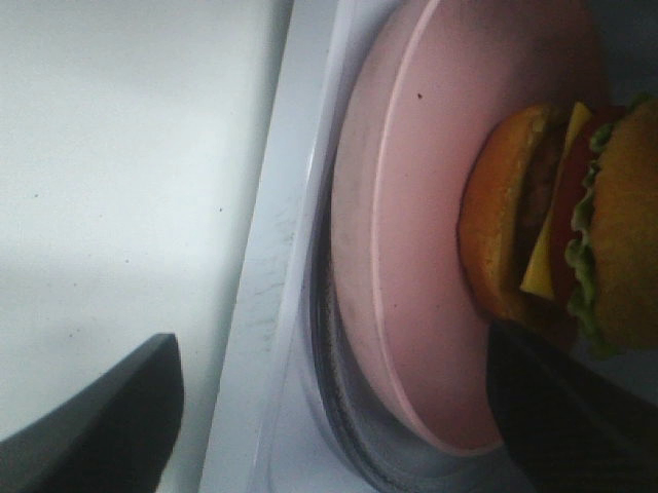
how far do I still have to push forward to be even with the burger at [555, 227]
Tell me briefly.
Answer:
Something like 8.1 cm.
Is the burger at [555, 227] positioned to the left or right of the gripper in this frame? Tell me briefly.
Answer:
My answer: right.
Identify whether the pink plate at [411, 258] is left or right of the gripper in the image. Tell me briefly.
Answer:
Should be right.
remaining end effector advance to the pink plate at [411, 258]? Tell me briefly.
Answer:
Looks like 9.3 cm.
